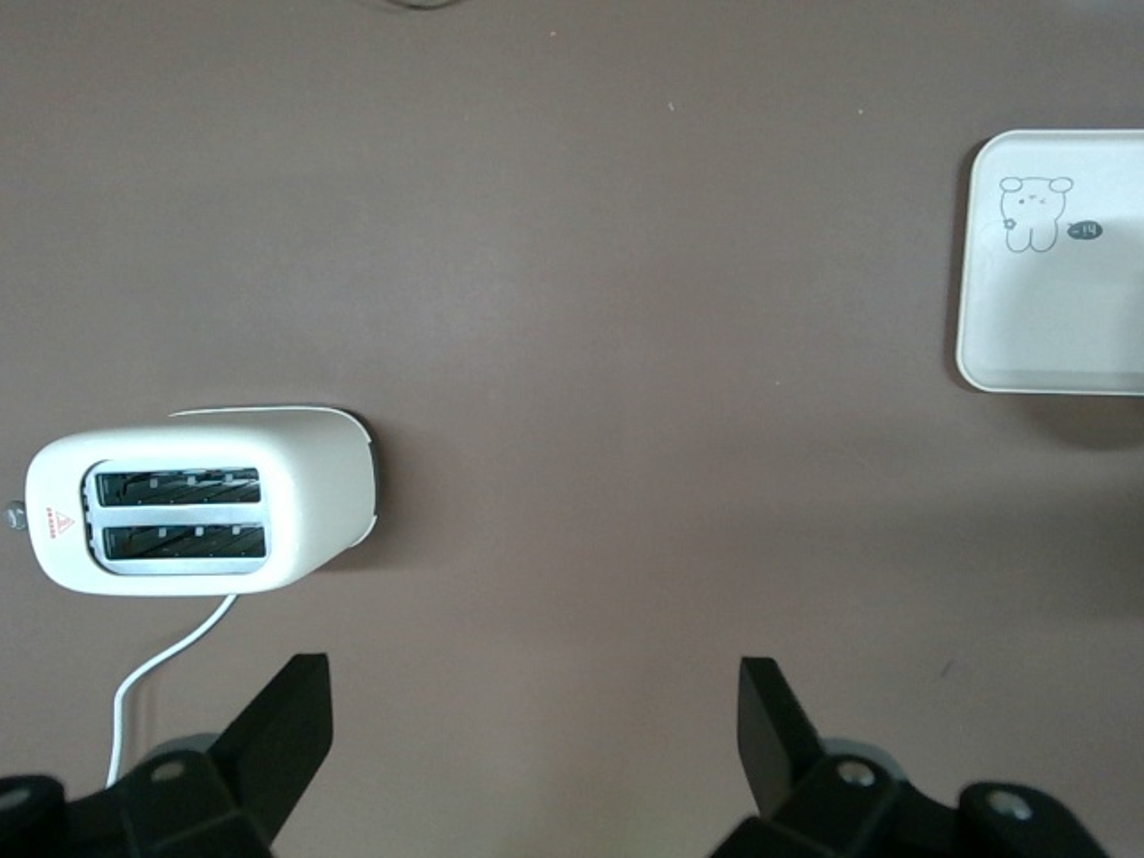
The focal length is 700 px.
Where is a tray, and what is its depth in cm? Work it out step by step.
Pixel: (1057, 270)
Edge pixels: (1049, 131), (1049, 394)
Size in the image = 394 - 131 = 263 px
Real size ≈ 22.3 cm
Depth = focal length * real size / size in the image = 700 * 22.3 / 263 = 59.4 cm
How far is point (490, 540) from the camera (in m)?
0.663
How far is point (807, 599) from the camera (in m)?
0.649
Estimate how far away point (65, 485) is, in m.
0.511
